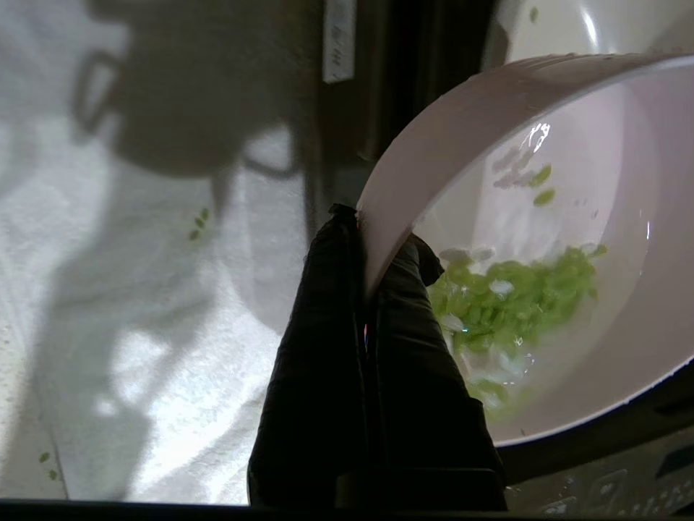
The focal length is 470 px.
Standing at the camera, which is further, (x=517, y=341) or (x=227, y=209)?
(x=227, y=209)

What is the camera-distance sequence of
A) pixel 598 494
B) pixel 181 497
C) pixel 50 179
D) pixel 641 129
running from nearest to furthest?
pixel 641 129
pixel 598 494
pixel 50 179
pixel 181 497

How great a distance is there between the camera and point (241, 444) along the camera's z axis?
373 mm

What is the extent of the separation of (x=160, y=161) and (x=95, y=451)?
8.37 inches

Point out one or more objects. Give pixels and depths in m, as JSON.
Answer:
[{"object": "tilted bowl", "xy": [679, 318], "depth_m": 0.166}]

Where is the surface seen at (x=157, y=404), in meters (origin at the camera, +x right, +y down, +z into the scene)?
(-0.140, 0.106, 0.335)

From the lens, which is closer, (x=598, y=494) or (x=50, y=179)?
(x=598, y=494)

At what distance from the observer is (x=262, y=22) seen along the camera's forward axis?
0.949 feet

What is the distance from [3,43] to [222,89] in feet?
0.387

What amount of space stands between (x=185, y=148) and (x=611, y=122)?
23.7 cm

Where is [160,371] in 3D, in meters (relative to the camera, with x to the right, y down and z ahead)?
(-0.136, 0.081, 0.330)

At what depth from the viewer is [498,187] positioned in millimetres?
156

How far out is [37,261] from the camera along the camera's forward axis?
273 millimetres

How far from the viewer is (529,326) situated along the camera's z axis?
0.175m

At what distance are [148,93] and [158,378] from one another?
7.67 inches

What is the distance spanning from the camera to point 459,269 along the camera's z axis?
16.8 centimetres

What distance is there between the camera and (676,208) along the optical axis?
15.7 cm

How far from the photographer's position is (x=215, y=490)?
0.375 m
